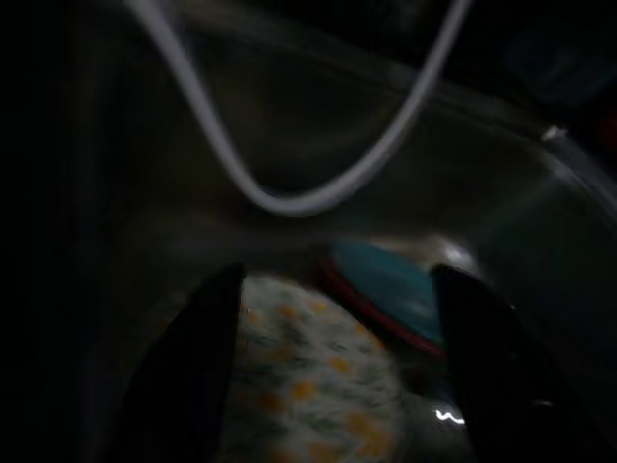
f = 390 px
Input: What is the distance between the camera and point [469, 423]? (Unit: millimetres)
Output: Estimated at 79 millimetres.
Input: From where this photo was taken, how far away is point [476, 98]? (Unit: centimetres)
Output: Looks like 37.6 centimetres.
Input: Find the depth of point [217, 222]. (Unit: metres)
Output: 0.330 metres or so.
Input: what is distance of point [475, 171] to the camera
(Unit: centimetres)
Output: About 43.8 centimetres from the camera.
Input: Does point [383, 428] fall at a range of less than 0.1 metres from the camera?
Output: no
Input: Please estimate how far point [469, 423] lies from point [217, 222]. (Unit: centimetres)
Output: It comes to 27.9 centimetres.
